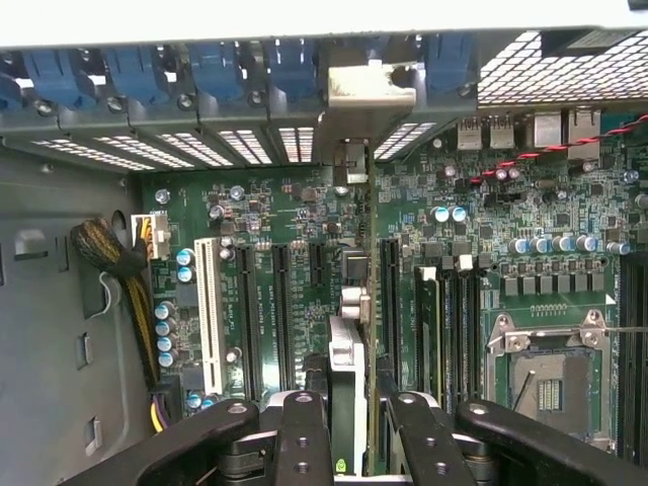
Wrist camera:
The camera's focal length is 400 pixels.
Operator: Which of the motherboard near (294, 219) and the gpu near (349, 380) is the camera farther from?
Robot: the motherboard
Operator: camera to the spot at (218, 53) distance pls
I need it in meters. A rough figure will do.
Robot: 0.10 m
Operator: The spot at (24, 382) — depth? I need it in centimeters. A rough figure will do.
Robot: 13 cm
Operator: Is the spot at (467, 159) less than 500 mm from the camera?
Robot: yes
